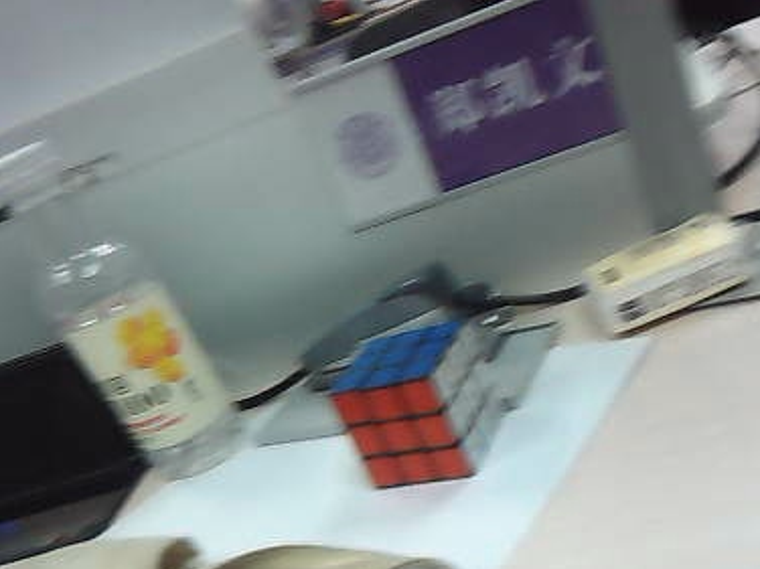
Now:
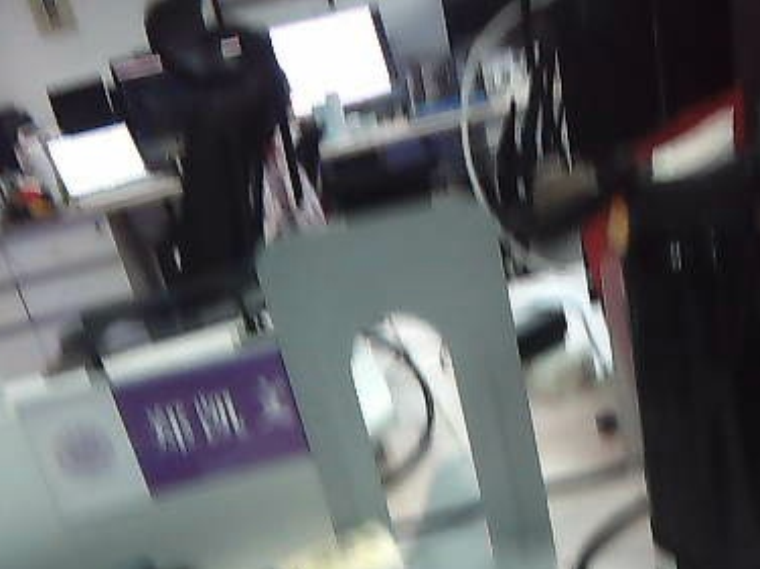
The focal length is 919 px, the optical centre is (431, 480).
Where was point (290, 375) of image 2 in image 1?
[601, 11]
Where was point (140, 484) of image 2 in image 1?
[429, 177]
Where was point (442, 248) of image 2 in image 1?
out of view
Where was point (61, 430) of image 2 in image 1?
[346, 113]
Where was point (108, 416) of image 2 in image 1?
[393, 90]
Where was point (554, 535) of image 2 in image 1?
out of view
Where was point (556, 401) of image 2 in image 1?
out of view
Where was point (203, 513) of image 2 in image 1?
[500, 209]
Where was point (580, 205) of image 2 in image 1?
out of view
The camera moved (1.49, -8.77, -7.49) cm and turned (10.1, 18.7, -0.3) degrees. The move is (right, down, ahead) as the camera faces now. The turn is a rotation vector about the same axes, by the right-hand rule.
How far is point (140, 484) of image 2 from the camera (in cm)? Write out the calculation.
Match in image 1: (429, 177)
Lens distortion: small
Without the rotation = (429, 177) rotated by (-10.1, -18.7, 0.3) degrees = (125, 337)
Disparity in y = 337 - 484 = -147 px
Pixels from centre = 337 - 480 = -143 px
Depth = (focal length * move down - pixels from centre * move ahead) / disparity = (919 * (-8.77) - (-143) * (-7.49)) / (-147) = (-8059.63 - 1071.07) / (-147) = -9130.7 / (-147) = 62.1 cm
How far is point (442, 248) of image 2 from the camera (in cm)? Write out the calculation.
Match in image 1: out of view, so can't triangulate
Estimated depth ~ 55.2 cm
